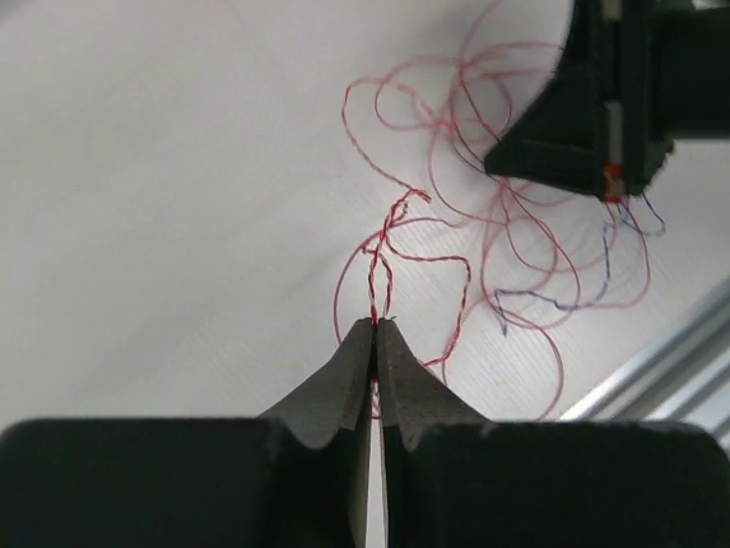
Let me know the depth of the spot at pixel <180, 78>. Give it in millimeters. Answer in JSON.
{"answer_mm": 329}
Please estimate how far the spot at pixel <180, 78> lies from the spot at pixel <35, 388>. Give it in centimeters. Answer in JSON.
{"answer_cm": 22.0}
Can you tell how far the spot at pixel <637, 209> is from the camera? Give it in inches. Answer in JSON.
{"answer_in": 13.7}
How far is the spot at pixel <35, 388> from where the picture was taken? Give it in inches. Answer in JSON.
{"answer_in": 12.7}
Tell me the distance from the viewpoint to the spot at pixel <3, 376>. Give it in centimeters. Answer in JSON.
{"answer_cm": 32.2}
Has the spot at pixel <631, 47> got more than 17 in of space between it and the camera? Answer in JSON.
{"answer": false}
